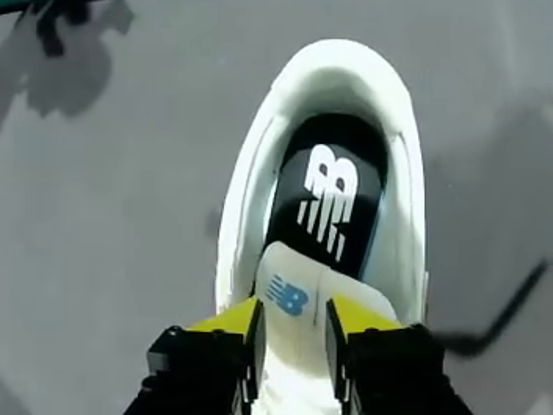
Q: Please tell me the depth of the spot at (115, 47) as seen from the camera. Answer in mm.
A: 244 mm
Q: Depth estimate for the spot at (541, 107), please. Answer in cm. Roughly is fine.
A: 19 cm
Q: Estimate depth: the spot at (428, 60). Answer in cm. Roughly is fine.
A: 21 cm
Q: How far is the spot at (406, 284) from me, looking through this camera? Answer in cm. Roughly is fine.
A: 11 cm
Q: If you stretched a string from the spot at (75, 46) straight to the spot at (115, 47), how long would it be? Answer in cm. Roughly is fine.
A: 6 cm
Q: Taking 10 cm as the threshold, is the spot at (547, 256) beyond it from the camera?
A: Yep
